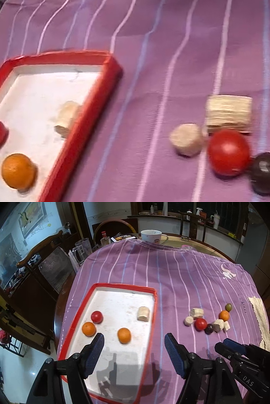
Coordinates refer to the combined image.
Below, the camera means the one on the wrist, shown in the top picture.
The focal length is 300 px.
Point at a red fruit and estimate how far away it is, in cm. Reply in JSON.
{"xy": [228, 152], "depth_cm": 19.3}
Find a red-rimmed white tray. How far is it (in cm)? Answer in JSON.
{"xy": [88, 118], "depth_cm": 26.1}
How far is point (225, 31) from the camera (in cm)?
28.2
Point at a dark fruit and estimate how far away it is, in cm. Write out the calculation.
Pixel: (266, 172)
Opposite edges: (265, 152), (265, 196)
Size in pixels = 196 − 152 = 44 px
Physical size ≈ 2.9 cm
Depth = focal length × physical size / size in pixels = 300 × 2.9 / 44 = 19.8 cm
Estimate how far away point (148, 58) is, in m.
0.300
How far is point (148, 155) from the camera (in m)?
0.242
